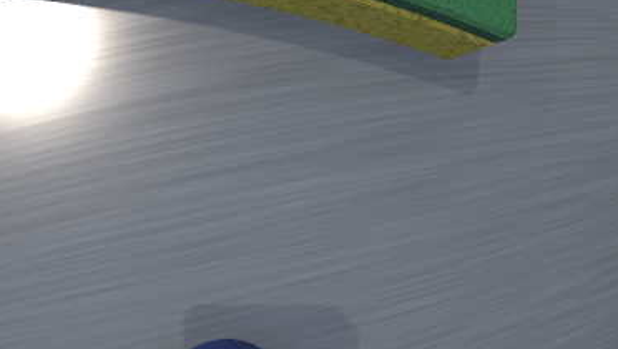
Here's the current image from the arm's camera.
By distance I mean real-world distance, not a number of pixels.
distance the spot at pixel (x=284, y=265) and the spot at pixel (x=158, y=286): 2.8 centimetres.
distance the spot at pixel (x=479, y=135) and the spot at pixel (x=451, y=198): 1.8 centimetres.
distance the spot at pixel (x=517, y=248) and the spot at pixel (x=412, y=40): 6.1 centimetres.
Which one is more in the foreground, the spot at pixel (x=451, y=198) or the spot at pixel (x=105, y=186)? The spot at pixel (x=105, y=186).
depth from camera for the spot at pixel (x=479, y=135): 13.5 centimetres.
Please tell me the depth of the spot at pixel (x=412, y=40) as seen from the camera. 12.2 centimetres.
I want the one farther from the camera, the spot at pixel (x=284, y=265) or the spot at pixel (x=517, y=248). The spot at pixel (x=517, y=248).
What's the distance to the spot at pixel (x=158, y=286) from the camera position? 10.9 centimetres.
